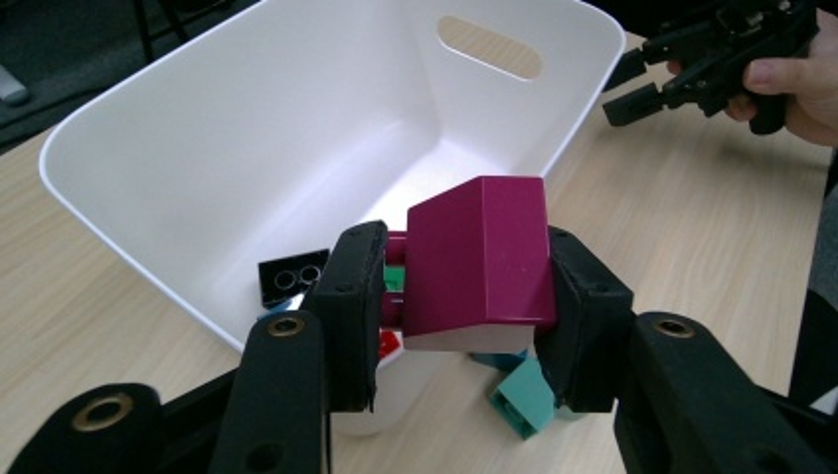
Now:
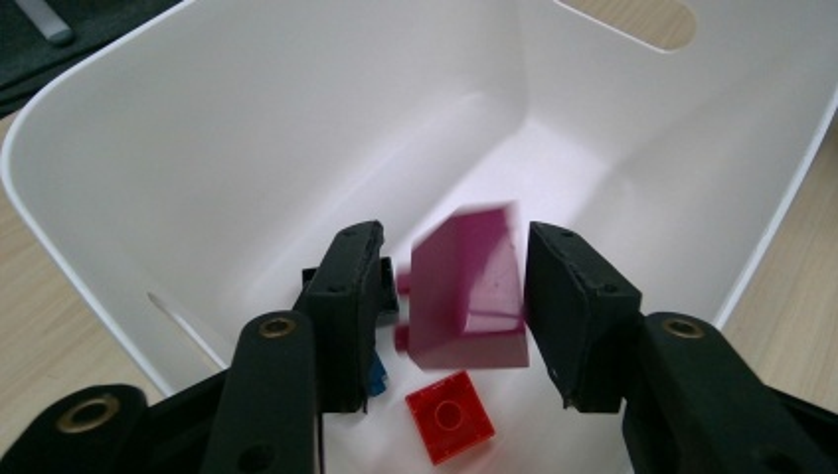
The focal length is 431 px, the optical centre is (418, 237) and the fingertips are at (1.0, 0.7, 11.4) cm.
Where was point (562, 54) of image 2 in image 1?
[458, 86]
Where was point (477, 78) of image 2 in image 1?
[399, 107]
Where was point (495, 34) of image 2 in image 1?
[407, 73]
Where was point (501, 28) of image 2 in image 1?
[411, 68]
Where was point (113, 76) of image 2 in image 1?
[113, 110]
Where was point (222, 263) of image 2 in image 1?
[194, 259]
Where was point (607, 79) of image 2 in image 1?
[493, 104]
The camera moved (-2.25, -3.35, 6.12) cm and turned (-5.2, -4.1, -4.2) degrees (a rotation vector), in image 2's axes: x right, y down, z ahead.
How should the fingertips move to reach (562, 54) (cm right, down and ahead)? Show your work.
In image 1: (458, 86)
Lens distortion: small
Corrected for the turn = (458, 86) rotated by (5.2, 4.1, 4.2) degrees = (504, 43)
Disparity in x = 504 - 562 = -58 px
Pixels from centre = 504 - 418 = 86 px
Depth = (focal length · move right - pixels from centre · move ahead) / disparity = (431 · (-2.25) - 86 · 6.12) / (-58) = (-969.75 - 526.32) / (-58) = -1496.07 / (-58) = 25.8 cm
Right of the camera = (x - centre x) · depth / focal length = (562 - 418) · 25.8 / 431 = 8.6 cm
Down from the camera = (y - centre y) · depth / focal length = (54 - 237) · 25.8 / 431 = -11.0 cm
From the fingertips = (right, down, depth) - fingertips = (8.6, -11.0, 25.8) - (1.0, 0.7, 11.4) = (7.6, -11.7, 14.4) cm
Would the fingertips close on that exact spot? no
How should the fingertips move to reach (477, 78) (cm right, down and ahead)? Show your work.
In image 1: (399, 107)
Lens distortion: small
Corrected for the turn = (399, 107) rotated by (5.2, 4.1, 4.2) degrees = (441, 63)
Disparity in x = 441 - 477 = -36 px
Pixels from centre = 441 - 418 = 23 px
Depth = (focal length · move right - pixels from centre · move ahead) / disparity = (431 · (-2.25) - 23 · 6.12) / (-36) = (-969.75 - 140.76) / (-36) = -1110.51 / (-36) = 30.8 cm
Right of the camera = (x - centre x) · depth / focal length = (477 - 418) · 30.8 / 431 = 4.2 cm
Down from the camera = (y - centre y) · depth / focal length = (78 - 237) · 30.8 / 431 = -11.4 cm
From the fingertips = (right, down, depth) - fingertips = (4.2, -11.4, 30.8) - (1.0, 0.7, 11.4) = (3.2, -12.1, 19.4) cm
Would the fingertips close on that exact spot? no
